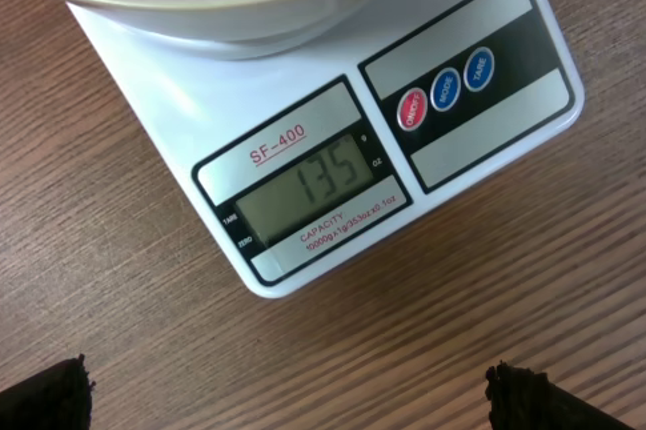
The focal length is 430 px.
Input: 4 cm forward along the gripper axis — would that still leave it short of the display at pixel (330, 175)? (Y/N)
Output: Y.
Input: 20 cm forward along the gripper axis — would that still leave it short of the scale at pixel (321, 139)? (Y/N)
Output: N.
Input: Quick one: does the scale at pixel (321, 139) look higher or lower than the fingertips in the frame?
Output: Higher.
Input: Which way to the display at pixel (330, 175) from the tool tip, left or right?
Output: Right.
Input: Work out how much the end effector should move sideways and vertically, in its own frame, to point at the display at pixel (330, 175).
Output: 1.2 cm to the right, 2.0 cm up.
